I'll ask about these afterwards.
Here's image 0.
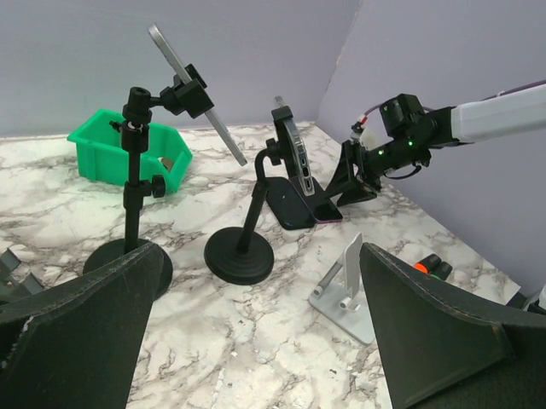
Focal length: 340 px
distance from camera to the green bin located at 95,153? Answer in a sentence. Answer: Relative to the camera, the green bin located at 95,153 sits at a depth of 54.0 centimeters.
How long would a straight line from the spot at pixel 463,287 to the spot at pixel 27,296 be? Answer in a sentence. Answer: The Euclidean distance from the spot at pixel 463,287 to the spot at pixel 27,296 measures 69.6 centimeters.
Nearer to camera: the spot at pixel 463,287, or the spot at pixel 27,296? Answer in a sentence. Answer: Between the spot at pixel 463,287 and the spot at pixel 27,296, the lens is nearest to the spot at pixel 27,296.
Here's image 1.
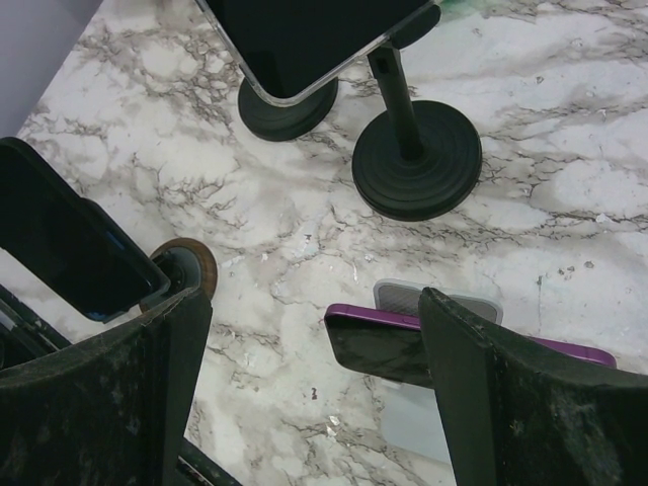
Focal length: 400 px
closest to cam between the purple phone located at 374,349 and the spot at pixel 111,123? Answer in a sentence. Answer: Depth-wise, of the purple phone located at 374,349 and the spot at pixel 111,123, the nearer is the purple phone located at 374,349.
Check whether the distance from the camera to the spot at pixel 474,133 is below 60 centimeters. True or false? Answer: True.
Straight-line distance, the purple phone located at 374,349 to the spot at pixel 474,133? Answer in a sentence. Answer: The distance from the purple phone located at 374,349 to the spot at pixel 474,133 is 20.6 centimeters.
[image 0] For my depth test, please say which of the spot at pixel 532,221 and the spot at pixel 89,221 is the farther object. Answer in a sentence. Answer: Between the spot at pixel 532,221 and the spot at pixel 89,221, the object deeper in the scene is the spot at pixel 532,221.
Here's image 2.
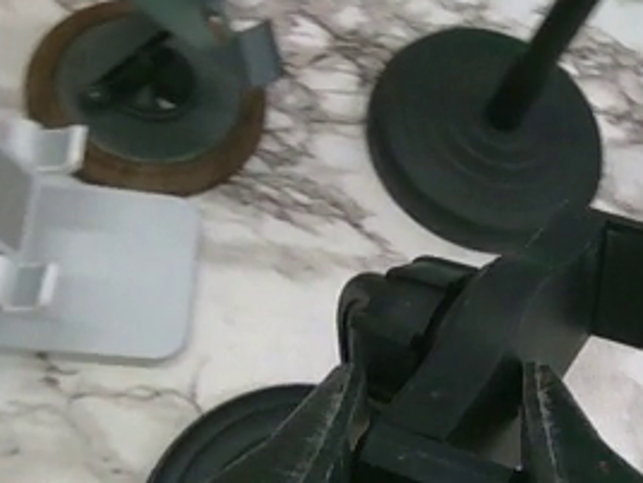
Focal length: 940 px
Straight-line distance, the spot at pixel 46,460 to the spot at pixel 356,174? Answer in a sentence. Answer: The actual distance between the spot at pixel 46,460 and the spot at pixel 356,174 is close to 16.6 centimeters.
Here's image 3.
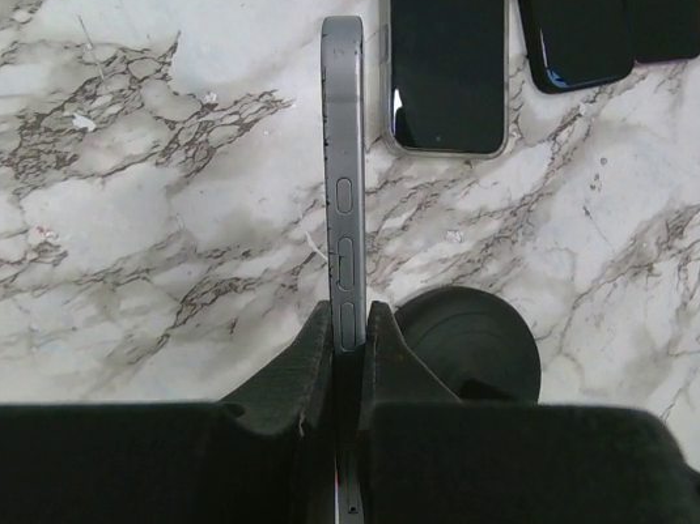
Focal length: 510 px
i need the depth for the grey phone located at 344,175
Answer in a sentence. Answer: The grey phone located at 344,175 is at a depth of 10.0 centimeters.
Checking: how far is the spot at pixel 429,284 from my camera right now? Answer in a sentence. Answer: The scene depth at the spot at pixel 429,284 is 28.9 centimeters.
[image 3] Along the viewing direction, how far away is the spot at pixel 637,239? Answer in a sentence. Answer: From the lens, the spot at pixel 637,239 is about 33.9 centimeters away.
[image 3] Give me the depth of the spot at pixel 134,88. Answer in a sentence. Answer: The picture puts the spot at pixel 134,88 at a depth of 23.1 centimeters.
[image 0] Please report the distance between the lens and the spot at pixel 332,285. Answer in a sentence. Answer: The distance between the camera and the spot at pixel 332,285 comes out to 54.5 centimeters.
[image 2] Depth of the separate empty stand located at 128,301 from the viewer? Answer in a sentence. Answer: Looking through the camera, the separate empty stand located at 128,301 is about 35.8 centimeters away.
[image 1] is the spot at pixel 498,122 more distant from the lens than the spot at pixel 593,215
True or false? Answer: True.
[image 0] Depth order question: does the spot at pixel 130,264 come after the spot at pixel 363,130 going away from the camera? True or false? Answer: False.
